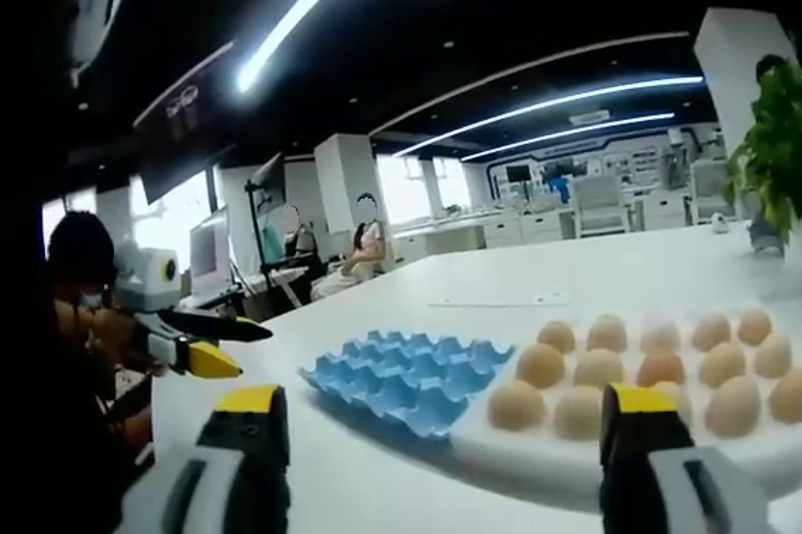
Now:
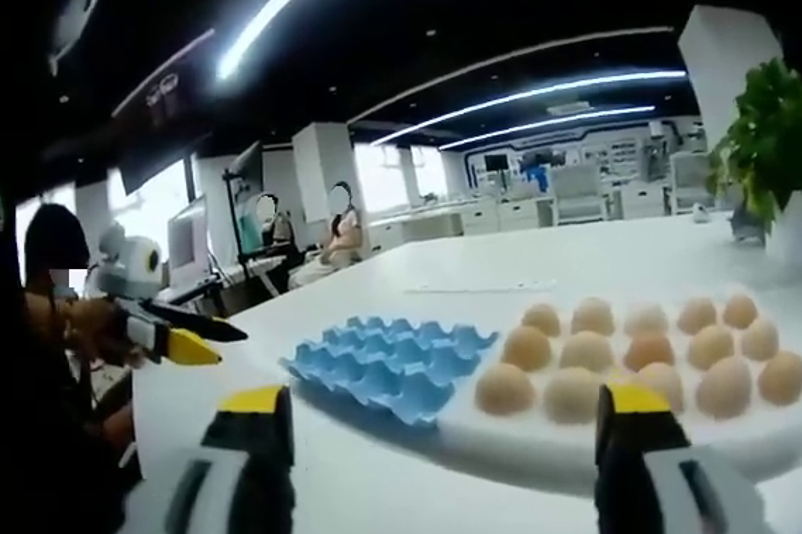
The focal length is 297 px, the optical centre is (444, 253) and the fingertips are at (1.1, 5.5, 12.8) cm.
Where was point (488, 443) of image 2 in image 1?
[500, 457]
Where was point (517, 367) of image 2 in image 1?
[531, 384]
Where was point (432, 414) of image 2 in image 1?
[445, 428]
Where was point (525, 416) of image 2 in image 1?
[537, 432]
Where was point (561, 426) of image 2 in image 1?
[573, 442]
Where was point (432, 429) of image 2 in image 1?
[444, 442]
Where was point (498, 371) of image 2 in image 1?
[511, 387]
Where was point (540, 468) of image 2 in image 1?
[551, 484]
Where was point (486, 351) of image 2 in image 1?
[502, 367]
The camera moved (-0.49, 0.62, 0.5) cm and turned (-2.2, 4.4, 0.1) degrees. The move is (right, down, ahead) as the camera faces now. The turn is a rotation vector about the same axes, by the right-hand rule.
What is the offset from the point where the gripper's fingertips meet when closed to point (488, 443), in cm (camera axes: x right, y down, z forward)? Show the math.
Match in image 1: (500, 457)
Lens distortion: too large to triangulate
Estimated depth ~ 16.1 cm
Right of the camera ~ 2.8 cm
Down from the camera ~ 12.2 cm
From the fingertips = (right, down, depth) - fingertips = (2.8, 12.2, 16.1) - (1.1, 5.5, 12.8) = (1.7, 6.7, 3.3) cm
Between the fingers? no
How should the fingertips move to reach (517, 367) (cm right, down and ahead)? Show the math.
Match in image 1: (531, 384)
Lens distortion: too large to triangulate
Estimated depth ~ 22.0 cm
Right of the camera ~ 5.8 cm
Down from the camera ~ 9.1 cm
From the fingertips = (right, down, depth) - fingertips = (5.8, 9.1, 22.0) - (1.1, 5.5, 12.8) = (4.7, 3.6, 9.2) cm
Between the fingers? no
